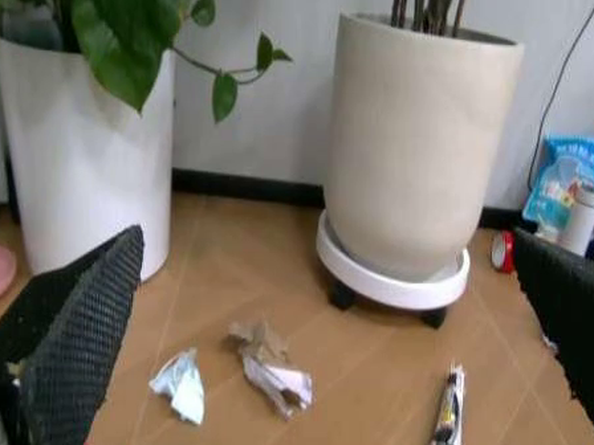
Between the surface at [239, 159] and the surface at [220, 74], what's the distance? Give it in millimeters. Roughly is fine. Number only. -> 538
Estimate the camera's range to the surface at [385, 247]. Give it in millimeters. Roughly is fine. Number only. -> 982
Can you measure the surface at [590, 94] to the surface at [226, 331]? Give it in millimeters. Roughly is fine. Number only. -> 1318
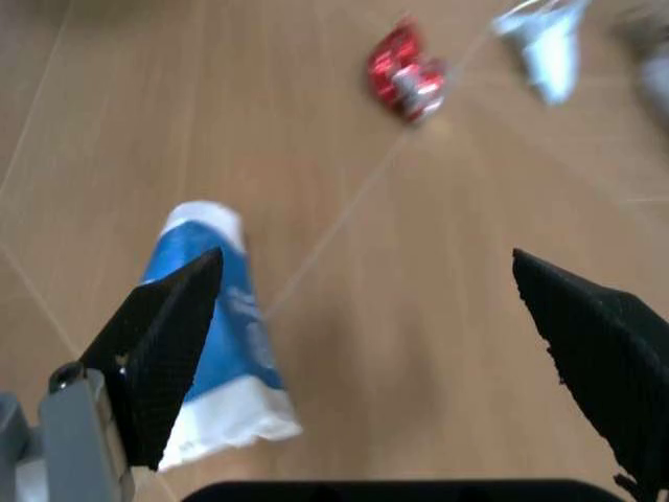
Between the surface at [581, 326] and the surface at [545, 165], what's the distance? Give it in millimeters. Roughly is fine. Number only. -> 339
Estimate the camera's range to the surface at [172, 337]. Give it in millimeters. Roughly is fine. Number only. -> 85
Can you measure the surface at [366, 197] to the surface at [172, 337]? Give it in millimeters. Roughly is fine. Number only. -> 265
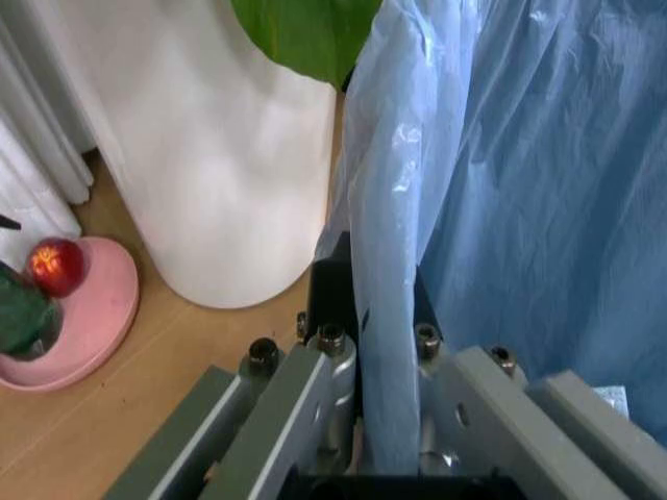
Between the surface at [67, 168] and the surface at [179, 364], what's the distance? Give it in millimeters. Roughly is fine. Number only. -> 359
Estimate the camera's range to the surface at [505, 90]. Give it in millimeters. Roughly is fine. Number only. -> 172
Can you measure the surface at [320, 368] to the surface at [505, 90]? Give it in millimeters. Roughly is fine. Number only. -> 152
